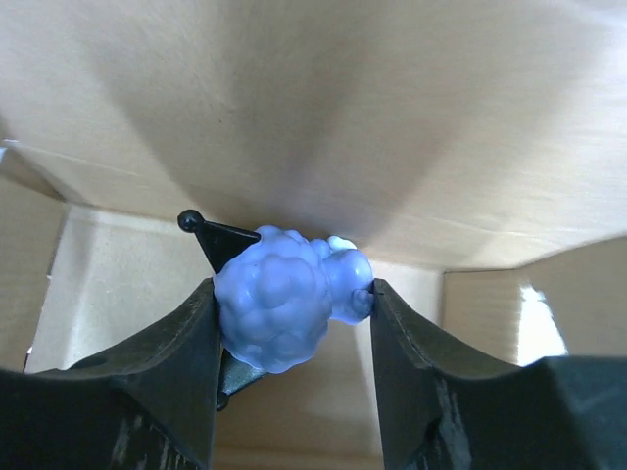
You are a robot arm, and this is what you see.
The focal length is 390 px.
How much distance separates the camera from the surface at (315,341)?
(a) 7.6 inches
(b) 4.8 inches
(b)
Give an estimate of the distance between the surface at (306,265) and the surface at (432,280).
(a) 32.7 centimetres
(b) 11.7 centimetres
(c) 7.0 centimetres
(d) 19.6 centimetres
(b)
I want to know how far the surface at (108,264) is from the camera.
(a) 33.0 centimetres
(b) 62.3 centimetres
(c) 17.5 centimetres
(c)
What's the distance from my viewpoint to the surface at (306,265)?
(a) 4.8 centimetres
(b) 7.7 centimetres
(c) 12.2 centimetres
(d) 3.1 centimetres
(c)
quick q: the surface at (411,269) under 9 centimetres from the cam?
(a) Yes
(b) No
(b)
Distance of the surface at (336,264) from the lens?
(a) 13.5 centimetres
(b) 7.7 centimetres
(a)
